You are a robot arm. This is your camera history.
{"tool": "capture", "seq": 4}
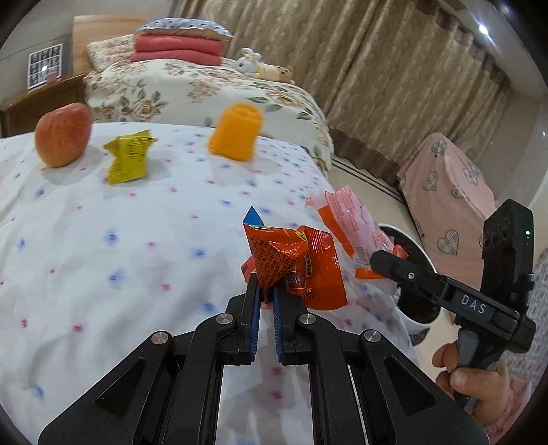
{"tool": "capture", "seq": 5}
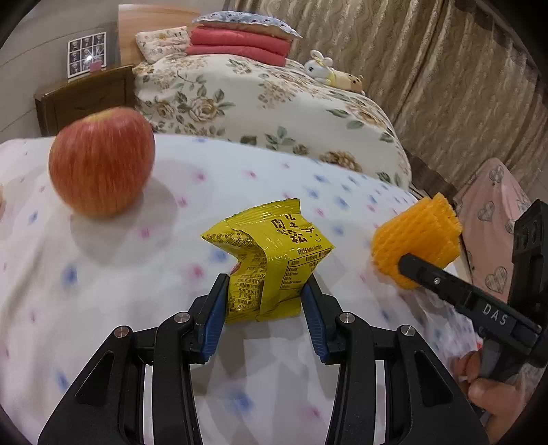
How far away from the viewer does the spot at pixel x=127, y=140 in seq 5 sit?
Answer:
Roughly 10.8 centimetres from the viewpoint.
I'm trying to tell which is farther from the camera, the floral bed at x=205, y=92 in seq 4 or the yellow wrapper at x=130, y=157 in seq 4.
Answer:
The floral bed is the farther one.
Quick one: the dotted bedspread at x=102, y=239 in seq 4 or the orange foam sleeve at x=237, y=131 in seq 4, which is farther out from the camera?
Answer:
I think the orange foam sleeve.
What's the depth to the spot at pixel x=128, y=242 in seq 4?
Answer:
It's roughly 15.1 centimetres from the lens.
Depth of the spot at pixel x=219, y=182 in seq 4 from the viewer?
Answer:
The camera is 24.1 centimetres from the spot at pixel x=219, y=182 in seq 4.
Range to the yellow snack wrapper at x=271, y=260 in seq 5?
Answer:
Depth: 9.0 centimetres.
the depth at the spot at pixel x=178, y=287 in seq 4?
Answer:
Looks like 14.2 centimetres.
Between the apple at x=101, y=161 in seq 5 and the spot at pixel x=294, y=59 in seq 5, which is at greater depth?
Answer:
Looks like the spot at pixel x=294, y=59 in seq 5.
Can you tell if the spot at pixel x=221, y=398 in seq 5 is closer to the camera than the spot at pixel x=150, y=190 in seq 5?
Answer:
yes
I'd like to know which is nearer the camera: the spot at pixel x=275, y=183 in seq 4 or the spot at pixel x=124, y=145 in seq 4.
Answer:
The spot at pixel x=124, y=145 in seq 4, it seems.
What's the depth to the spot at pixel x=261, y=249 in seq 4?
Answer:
It's 9.8 centimetres away.
